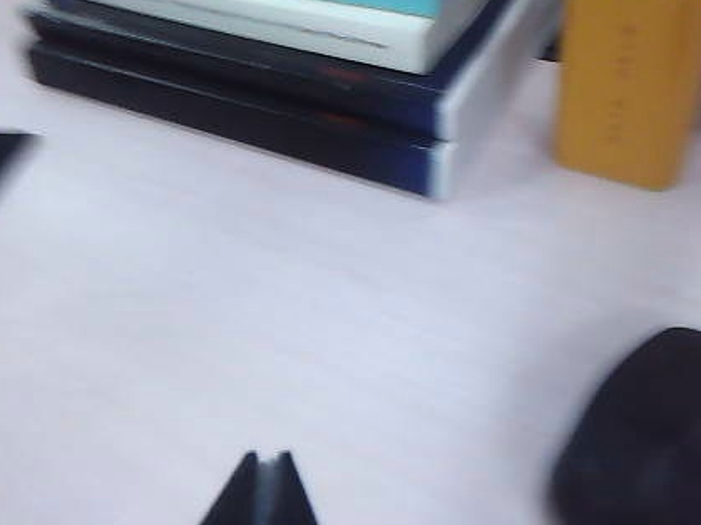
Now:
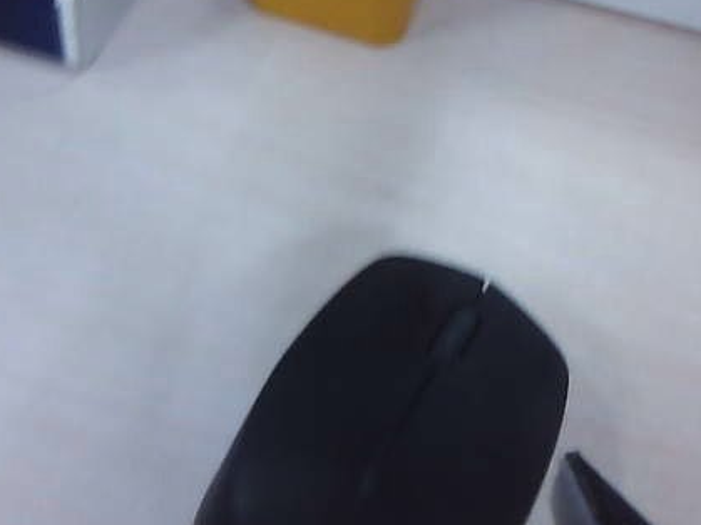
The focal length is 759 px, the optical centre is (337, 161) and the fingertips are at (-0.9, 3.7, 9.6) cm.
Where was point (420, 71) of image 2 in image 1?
[687, 208]
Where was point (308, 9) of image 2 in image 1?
[601, 164]
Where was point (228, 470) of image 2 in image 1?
[575, 447]
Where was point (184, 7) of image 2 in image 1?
[508, 163]
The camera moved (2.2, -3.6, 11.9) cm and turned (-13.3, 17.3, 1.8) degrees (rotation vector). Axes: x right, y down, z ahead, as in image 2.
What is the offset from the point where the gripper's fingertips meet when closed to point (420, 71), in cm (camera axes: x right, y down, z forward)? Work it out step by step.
In image 1: (687, 208)
Lens distortion: small
With the camera's turn undone = (687, 208) rotated by (13.3, -17.3, -1.8) degrees = (437, 26)
Shift in y = 26 - 71 = -45 px
Pixels from centre = 26 - 161 = -135 px
Depth = (focal length * move down - pixels from centre * move ahead) / shift = (759 * (-3.6) - (-135) * 11.9) / (-45) = (-2732.4 - (-1606.5)) / (-45) = -1125.9 / (-45) = 25.0 cm
Right of the camera = (x - centre x) * depth / focal length = (420 - 337) * 25.0 / 759 = 2.7 cm
Down from the camera = (y - centre y) * depth / focal length = (71 - 161) * 25.0 / 759 = -3.0 cm
From the fingertips = (right, down, depth) - fingertips = (2.7, -3.0, 25.0) - (-0.9, 3.7, 9.6) = (3.6, -6.7, 15.4) cm
Is that point where the fingertips would close? no
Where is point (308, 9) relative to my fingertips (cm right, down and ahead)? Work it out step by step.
In image 1: (601, 164)
Lens distortion: small
With the camera's turn undone = (601, 164) rotated by (13.3, -17.3, -1.8) degrees = (362, -16)
Shift in x = 362 - 308 = 54 px
Pixels from centre = 362 - 337 = 25 px
Depth = (focal length * move right - pixels from centre * move ahead) / shift = (759 * 2.2 - 25 * 11.9) / 54 = (1669.8 - 297.5) / 54 = 1372.3 / 54 = 25.4 cm
Right of the camera = (x - centre x) * depth / focal length = (308 - 337) * 25.4 / 759 = -1.0 cm
Down from the camera = (y - centre y) * depth / focal length = (9 - 161) * 25.4 / 759 = -5.1 cm
From the fingertips = (right, down, depth) - fingertips = (-1.0, -5.1, 25.4) - (-0.9, 3.7, 9.6) = (-0.1, -8.8, 15.8) cm
Is that point where the fingertips would close? no
